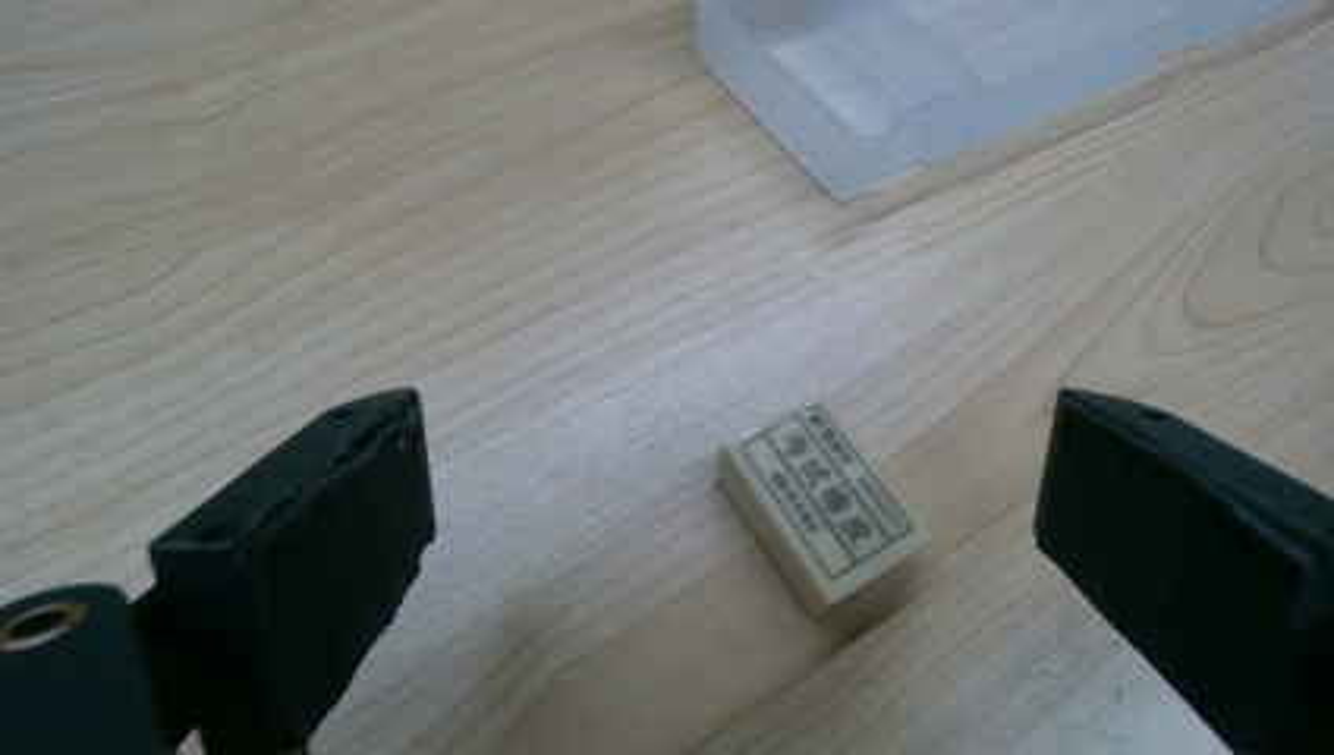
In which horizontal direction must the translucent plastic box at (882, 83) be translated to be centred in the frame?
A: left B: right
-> A
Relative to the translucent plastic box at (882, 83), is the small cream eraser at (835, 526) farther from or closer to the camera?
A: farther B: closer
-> B
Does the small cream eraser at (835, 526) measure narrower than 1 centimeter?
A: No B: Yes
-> A
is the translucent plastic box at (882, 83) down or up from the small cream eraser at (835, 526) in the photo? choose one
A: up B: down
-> A
